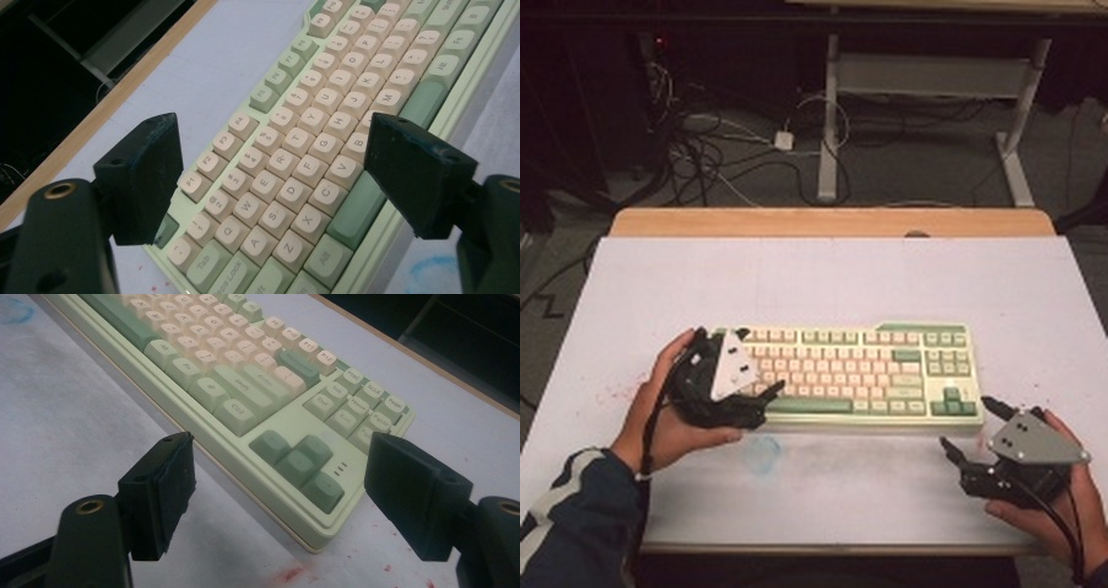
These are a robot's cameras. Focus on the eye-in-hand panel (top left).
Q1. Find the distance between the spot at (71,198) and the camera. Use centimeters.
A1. about 6.5 centimeters

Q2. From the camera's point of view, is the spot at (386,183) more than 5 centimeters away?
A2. yes

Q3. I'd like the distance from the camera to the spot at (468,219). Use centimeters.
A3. about 7.1 centimeters

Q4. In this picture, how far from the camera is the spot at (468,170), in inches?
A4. about 2.8 inches

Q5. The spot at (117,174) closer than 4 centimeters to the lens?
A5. no

